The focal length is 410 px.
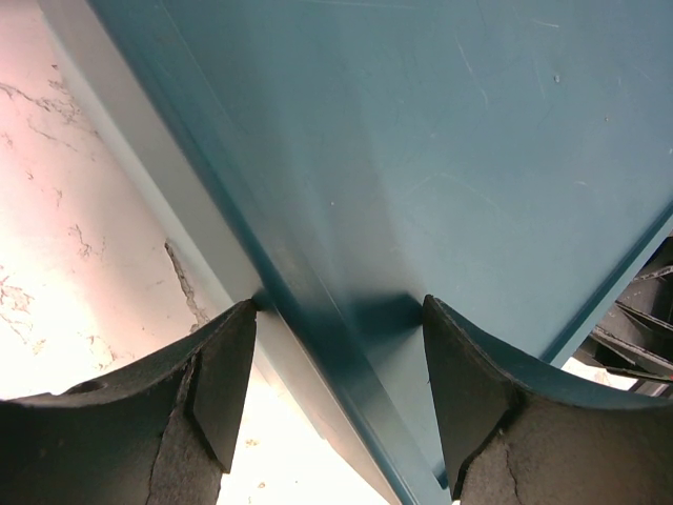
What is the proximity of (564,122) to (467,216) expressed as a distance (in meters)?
0.076

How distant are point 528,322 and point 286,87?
142 millimetres

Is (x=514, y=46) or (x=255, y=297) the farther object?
(x=514, y=46)

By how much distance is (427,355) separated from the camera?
142mm

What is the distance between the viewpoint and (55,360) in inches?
8.98

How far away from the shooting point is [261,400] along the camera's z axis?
0.945 feet

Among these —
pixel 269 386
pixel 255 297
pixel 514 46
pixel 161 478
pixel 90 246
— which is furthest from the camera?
pixel 269 386

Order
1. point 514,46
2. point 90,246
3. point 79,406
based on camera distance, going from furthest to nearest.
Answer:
point 90,246, point 514,46, point 79,406

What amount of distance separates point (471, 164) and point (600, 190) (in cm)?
9.4

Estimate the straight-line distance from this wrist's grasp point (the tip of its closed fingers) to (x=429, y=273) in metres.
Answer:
0.036

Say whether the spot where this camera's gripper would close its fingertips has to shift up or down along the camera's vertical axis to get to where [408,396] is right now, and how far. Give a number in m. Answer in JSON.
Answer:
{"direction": "down", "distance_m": 0.033}

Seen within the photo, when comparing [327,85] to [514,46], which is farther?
[514,46]

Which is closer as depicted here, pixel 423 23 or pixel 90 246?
pixel 423 23

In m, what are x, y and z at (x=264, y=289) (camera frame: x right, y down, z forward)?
(-0.023, 0.010, 0.122)

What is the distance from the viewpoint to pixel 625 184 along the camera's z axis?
219 mm

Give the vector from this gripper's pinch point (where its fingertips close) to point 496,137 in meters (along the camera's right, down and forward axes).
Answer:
(0.064, -0.066, 0.017)

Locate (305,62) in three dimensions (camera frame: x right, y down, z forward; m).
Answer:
(-0.011, -0.059, 0.126)

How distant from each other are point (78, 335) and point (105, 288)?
0.096ft

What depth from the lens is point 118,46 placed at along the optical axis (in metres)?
0.103

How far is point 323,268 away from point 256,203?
0.029 metres

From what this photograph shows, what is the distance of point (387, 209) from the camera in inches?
5.54

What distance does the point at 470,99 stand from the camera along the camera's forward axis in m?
0.158

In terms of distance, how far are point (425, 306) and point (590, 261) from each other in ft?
0.387

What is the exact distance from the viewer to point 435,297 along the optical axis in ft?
0.505

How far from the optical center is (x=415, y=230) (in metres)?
0.147

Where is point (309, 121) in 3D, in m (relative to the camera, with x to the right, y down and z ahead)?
(-0.010, -0.041, 0.126)

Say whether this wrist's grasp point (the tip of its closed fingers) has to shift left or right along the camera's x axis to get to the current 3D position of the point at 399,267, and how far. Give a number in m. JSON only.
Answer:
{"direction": "right", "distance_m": 0.021}
